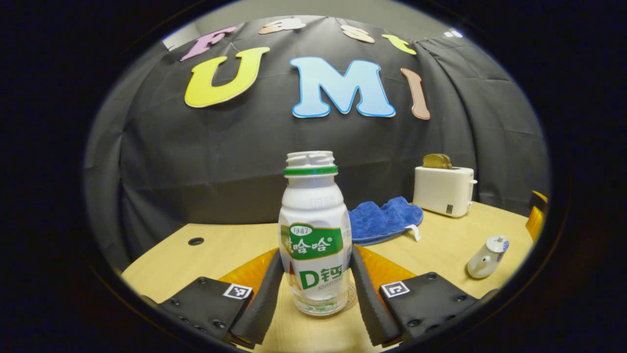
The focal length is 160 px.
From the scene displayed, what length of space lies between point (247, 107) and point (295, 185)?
479mm

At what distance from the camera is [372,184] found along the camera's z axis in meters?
0.512

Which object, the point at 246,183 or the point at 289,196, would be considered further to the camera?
the point at 246,183

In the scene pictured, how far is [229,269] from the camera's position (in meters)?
0.242

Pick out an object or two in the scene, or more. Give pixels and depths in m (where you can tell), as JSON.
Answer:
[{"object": "upright bottle", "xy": [314, 235], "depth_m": 0.095}, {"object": "coaster", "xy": [350, 296]}]

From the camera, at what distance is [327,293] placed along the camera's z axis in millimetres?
98

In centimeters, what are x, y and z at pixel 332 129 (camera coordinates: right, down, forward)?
(5.7, -18.3, 47.1)

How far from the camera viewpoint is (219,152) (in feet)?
1.453

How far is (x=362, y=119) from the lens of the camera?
477mm

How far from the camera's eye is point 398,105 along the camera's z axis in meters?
0.488

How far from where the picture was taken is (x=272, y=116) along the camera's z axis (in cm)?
44.7

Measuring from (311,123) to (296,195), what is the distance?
418 mm

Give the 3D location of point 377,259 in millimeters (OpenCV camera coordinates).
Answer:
(49, 71, 100)

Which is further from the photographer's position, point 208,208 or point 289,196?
point 208,208

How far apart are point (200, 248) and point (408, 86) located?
1.033 meters

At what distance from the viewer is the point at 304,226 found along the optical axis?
0.095 meters

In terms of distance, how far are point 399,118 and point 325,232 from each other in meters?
0.596

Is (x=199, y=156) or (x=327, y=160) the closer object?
(x=327, y=160)
